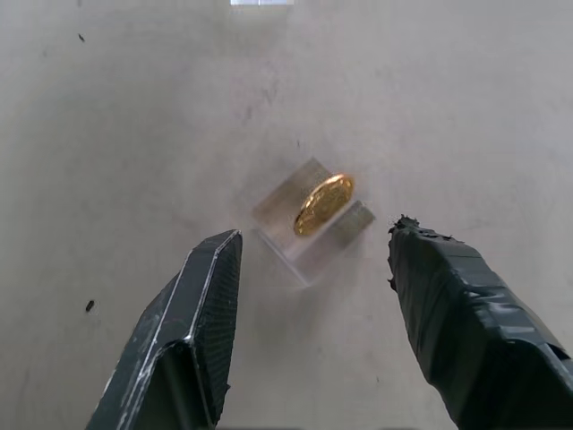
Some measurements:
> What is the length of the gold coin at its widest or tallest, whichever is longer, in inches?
1.1 inches
